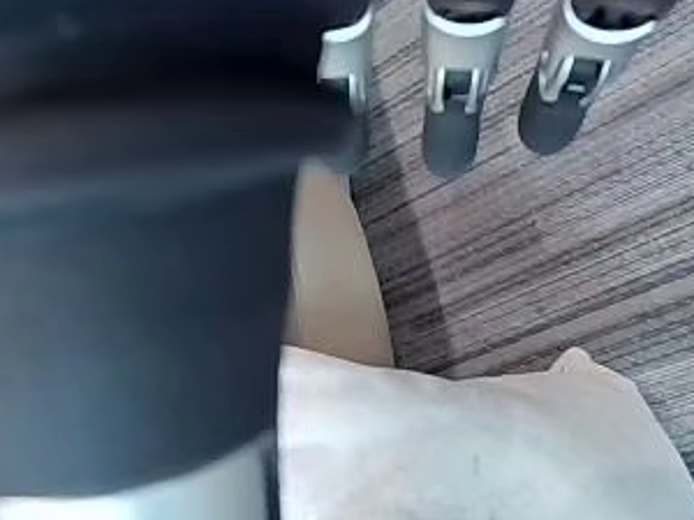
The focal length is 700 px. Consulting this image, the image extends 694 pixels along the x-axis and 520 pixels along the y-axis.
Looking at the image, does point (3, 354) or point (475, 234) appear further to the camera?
point (475, 234)

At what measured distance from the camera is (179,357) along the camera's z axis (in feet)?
0.198

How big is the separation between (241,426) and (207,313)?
0.012 meters

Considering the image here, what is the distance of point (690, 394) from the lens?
1.816 ft

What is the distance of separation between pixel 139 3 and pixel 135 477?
3.9 cm

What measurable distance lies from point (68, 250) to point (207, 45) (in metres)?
0.019

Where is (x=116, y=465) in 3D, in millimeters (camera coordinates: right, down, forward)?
(-20, 18, 60)

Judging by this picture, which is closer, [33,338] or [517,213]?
[33,338]

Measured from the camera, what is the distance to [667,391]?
0.562 metres

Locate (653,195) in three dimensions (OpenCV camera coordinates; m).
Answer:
(0.255, -0.053, 0.597)

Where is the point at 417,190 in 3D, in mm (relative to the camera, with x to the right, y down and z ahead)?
(71, -70, 725)

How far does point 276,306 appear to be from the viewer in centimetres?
6.6

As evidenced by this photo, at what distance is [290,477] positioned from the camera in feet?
0.951

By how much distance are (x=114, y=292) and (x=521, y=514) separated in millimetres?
270

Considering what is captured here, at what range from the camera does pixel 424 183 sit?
0.723 meters

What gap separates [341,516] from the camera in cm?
28.0

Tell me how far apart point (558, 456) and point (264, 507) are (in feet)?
0.919

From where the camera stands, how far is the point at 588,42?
5.50 inches

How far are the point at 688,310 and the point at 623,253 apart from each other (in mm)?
70

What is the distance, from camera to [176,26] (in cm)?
5.3
